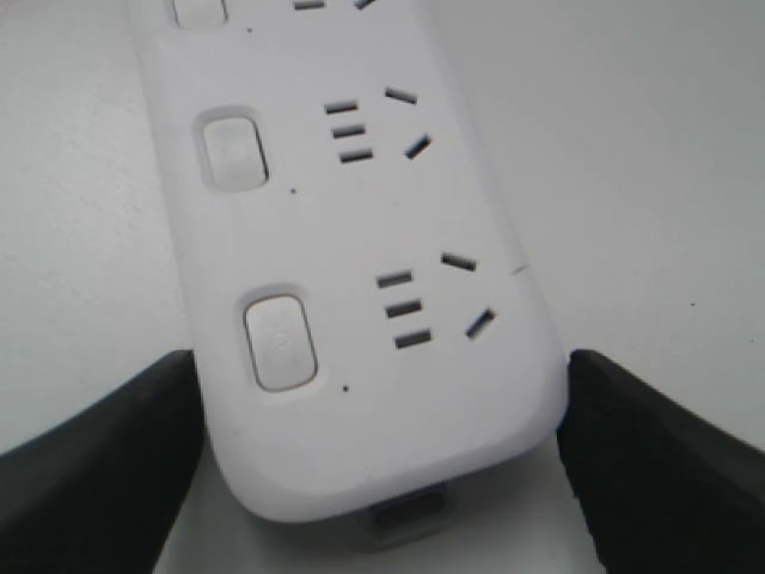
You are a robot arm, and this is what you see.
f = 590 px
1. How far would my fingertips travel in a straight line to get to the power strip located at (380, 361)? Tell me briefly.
From the fingertips, the distance to the power strip located at (380, 361) comes to 2.5 cm.
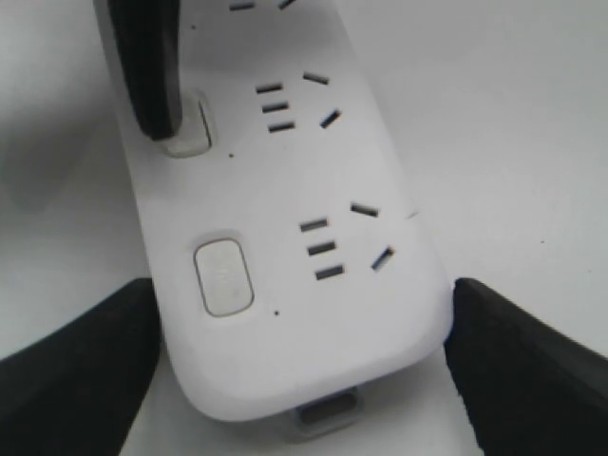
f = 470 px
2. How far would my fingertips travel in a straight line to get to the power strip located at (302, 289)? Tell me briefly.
From the fingertips, the distance to the power strip located at (302, 289) comes to 2.3 cm.
